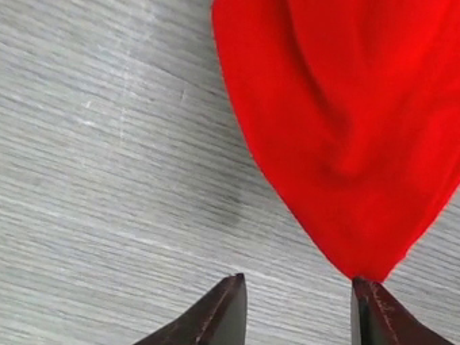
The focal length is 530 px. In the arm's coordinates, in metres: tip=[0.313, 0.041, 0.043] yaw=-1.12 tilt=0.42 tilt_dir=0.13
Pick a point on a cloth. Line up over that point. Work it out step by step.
Cloth: pixel (382, 27)
Where the gripper would land: (290, 242)
Offset right in the picture ≈ 0.023 m
Offset up in the picture ≈ 0.068 m
Picture right, in the arm's axes = (cos(yaw), sin(yaw)) = (cos(-1.12), sin(-1.12)) = (0.436, -0.900)
Picture up, in the arm's axes = (-sin(yaw), cos(yaw)) = (0.900, 0.436)
Move = offset right * picture right + offset up * picture up = 0.023 * (0.436, -0.900) + 0.068 * (0.900, 0.436) = (0.071, 0.009) m
Target = tip + move = (0.313, 0.041) + (0.071, 0.009) = (0.384, 0.050) m
Length of the move = sqrt(0.071^2 + 0.009^2) = 0.072 m
Lined up before moving (within 0.02 m)? 0.072 >= 0.02, so no
